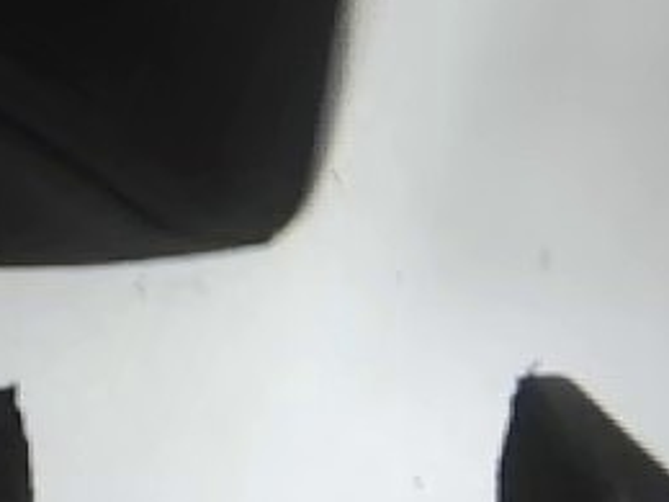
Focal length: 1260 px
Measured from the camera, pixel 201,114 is 11 in away.
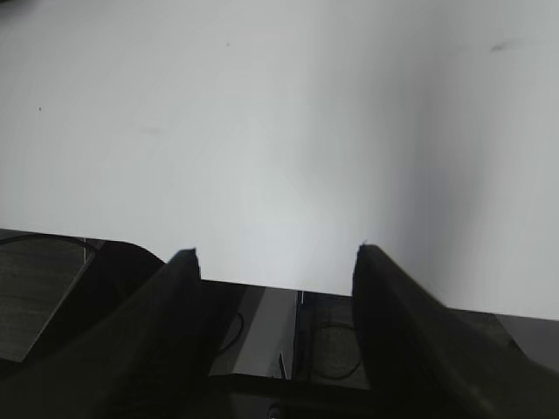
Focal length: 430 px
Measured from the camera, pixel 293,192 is 12 in away.
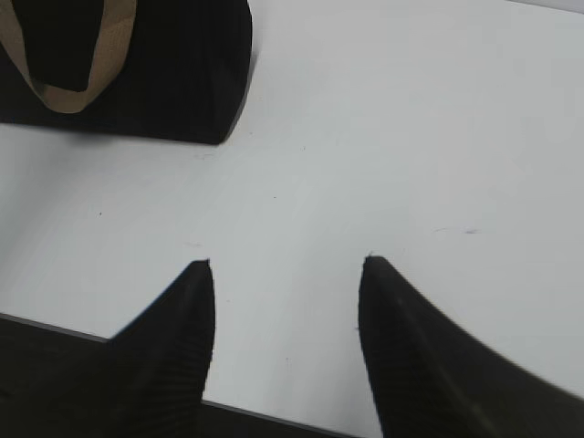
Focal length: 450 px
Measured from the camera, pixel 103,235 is 15 in away.
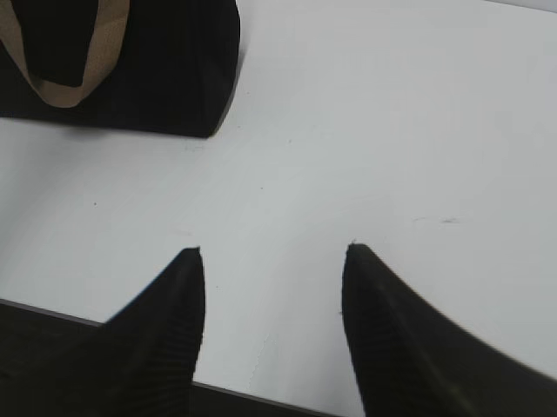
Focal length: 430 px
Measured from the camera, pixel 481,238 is 15 in away.
